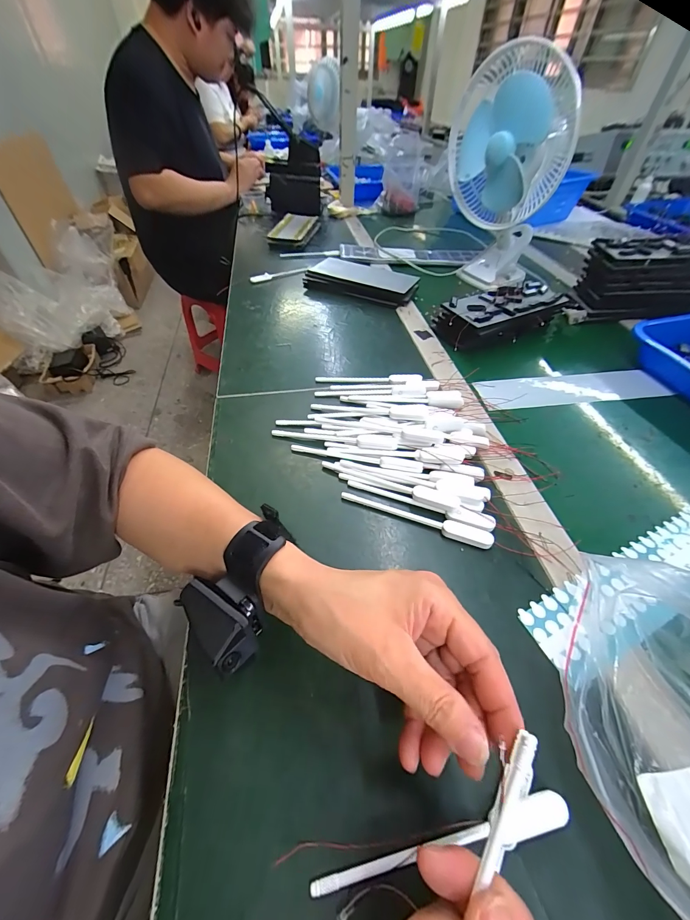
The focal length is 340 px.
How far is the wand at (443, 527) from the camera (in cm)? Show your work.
Endpoints: (342, 492), (493, 544)
Actual size ≈ 15.2 cm
Apparent size = √((493 − 342)² + (544 − 492)²) = 160 px
Distance = focal length × actual size ÷ apparent size = 340 × 15.2 ÷ 160 = 32.3 cm
